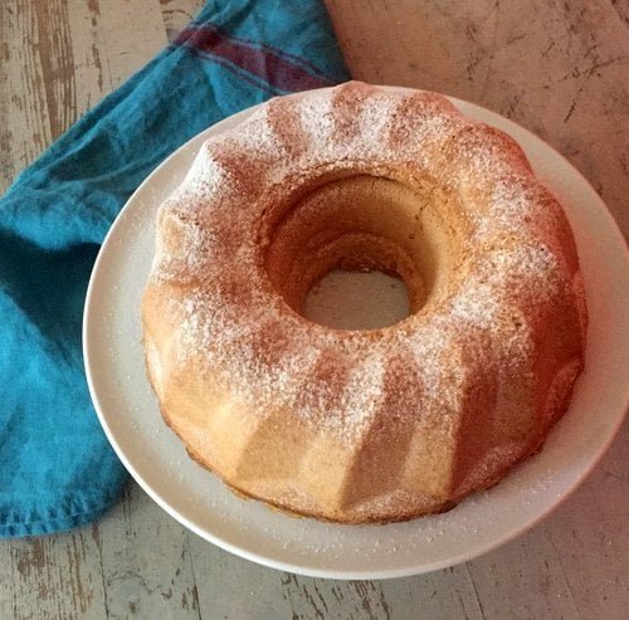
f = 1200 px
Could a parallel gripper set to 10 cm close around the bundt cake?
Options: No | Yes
No
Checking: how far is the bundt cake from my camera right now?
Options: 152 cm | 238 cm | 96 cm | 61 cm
61 cm
